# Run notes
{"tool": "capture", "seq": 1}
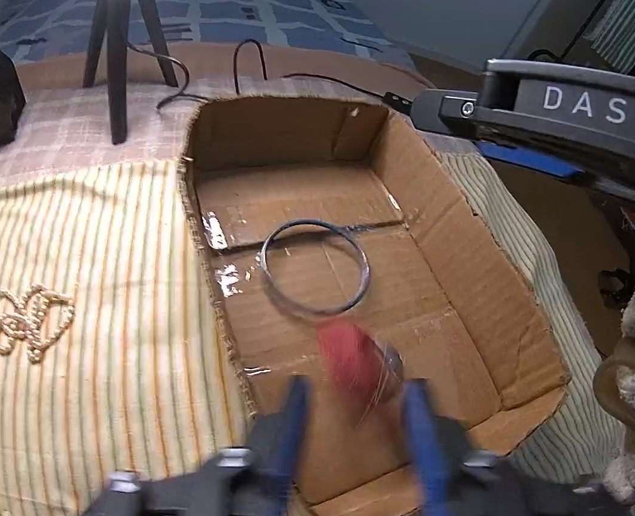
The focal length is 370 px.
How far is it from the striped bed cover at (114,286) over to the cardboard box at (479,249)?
They're about 24.0 cm apart.
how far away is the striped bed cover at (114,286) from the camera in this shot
The striped bed cover at (114,286) sits about 20.7 cm away.
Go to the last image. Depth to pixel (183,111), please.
That's 33.0 cm.
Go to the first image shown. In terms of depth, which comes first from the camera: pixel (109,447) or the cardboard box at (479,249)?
That would be pixel (109,447).
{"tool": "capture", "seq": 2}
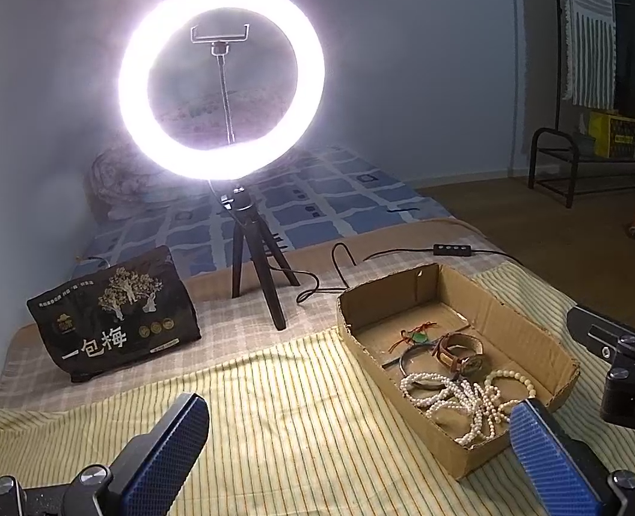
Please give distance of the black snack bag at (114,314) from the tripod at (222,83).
Around 34.0 cm.
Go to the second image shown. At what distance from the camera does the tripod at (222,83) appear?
It's 42.0 cm away.
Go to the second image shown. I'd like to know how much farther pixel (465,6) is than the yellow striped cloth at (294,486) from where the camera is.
Roughly 126.8 cm.
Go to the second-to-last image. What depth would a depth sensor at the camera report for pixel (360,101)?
28.3 cm from the camera.
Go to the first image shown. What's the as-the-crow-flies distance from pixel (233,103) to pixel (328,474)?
Roughly 24.2 cm.
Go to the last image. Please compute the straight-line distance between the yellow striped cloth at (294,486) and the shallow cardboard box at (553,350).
About 30.4 cm, straight-line.
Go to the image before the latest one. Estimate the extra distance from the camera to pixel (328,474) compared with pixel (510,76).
Looks like 9.3 cm.
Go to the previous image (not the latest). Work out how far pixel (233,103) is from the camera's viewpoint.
It's about 24.3 cm away.
